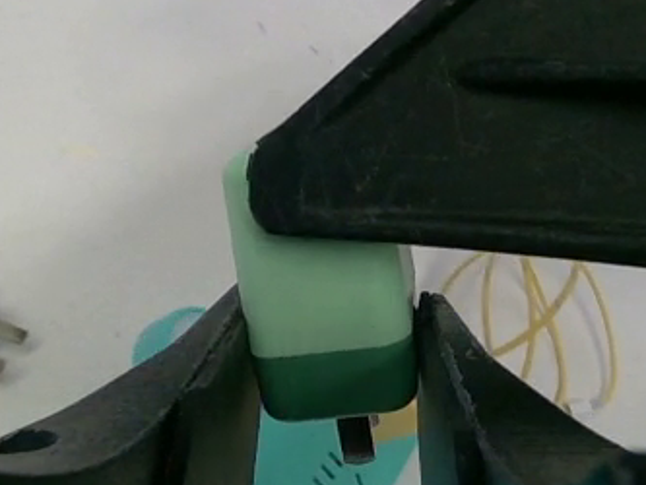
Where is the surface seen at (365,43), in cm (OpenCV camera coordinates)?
(2.9, -13.1, 49.7)

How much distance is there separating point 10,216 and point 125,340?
0.074 m

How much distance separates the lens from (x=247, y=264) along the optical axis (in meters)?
0.120

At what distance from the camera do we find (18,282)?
32.5 centimetres

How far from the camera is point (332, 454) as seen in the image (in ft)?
0.995

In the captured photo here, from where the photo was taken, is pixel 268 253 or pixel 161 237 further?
pixel 161 237

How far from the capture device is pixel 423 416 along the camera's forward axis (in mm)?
125

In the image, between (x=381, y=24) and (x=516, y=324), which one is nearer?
(x=516, y=324)

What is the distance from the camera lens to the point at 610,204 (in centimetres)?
9.7

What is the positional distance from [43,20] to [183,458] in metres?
0.366

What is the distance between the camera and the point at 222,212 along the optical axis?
15.11 inches

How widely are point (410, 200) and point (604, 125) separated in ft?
0.090

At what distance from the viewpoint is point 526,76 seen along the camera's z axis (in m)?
0.096

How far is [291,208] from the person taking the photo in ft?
0.356

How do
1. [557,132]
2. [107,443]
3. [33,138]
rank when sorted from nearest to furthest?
1. [107,443]
2. [557,132]
3. [33,138]

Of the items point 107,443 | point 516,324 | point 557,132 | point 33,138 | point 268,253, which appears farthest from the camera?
point 516,324

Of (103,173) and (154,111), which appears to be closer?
(103,173)

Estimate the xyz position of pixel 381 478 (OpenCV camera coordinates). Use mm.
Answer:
(24, 96, 312)

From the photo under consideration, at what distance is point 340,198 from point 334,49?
15.49 inches

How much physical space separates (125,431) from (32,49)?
1.147 ft

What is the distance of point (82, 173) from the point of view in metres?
0.363

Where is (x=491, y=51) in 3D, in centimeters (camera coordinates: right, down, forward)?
(2.2, -2.5, 9.9)

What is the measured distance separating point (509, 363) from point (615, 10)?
33.9 centimetres
